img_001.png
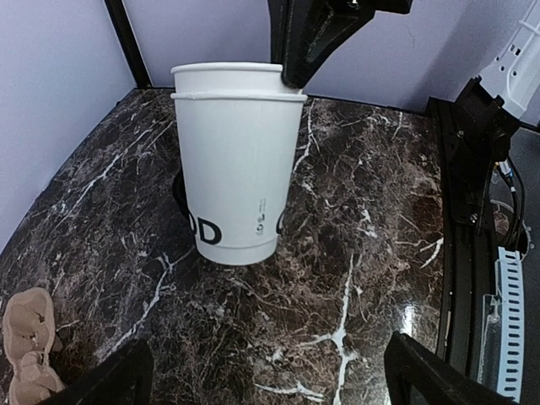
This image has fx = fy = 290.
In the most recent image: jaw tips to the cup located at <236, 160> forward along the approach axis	9.1cm
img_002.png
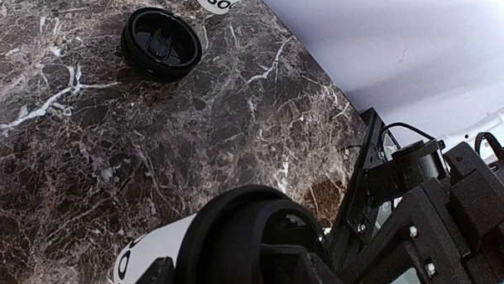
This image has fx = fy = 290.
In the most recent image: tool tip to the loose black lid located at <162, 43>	26.7cm
